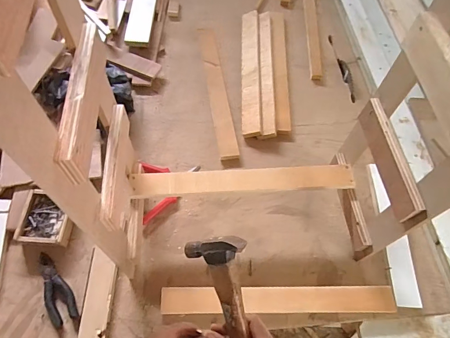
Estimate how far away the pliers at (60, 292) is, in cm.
63.9
